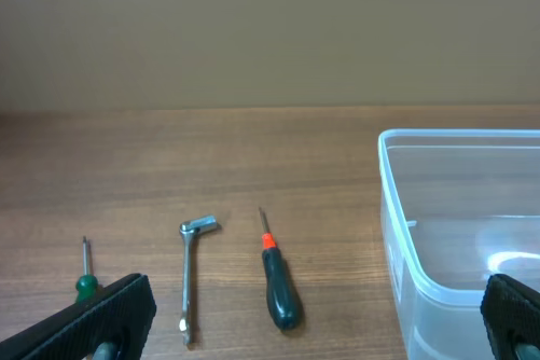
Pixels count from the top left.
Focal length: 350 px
Query: How far forward, along the gripper's axis, is the green-handled screwdriver at x=86, y=285 from the tips of the jaws?
Result: 0.141m
Query: How far apart are the fingertips and the wrench at x=194, y=226?
Result: 0.284m
